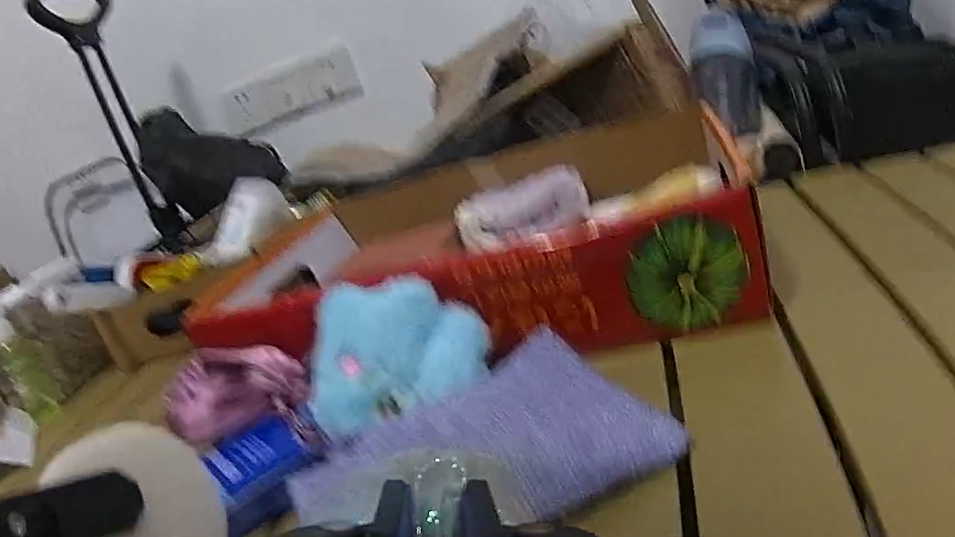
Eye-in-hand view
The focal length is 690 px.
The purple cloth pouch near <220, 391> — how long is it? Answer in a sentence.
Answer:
Physically, the purple cloth pouch near <220, 391> is about 7 cm in length.
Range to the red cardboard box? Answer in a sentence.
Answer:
From the viewpoint of this photo, the red cardboard box is 30 cm away.
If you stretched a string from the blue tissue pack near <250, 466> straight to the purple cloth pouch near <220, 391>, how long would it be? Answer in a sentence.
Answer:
As the crow flies, the blue tissue pack near <250, 466> to the purple cloth pouch near <220, 391> is 6 cm.
